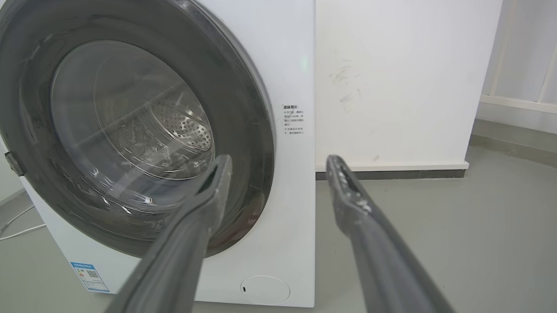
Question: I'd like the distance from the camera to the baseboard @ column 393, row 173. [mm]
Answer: 1054 mm

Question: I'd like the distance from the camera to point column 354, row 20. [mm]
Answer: 806 mm

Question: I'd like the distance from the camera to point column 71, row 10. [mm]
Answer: 291 mm

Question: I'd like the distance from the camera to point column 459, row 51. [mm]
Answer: 802 mm

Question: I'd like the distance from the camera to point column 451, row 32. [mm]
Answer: 779 mm

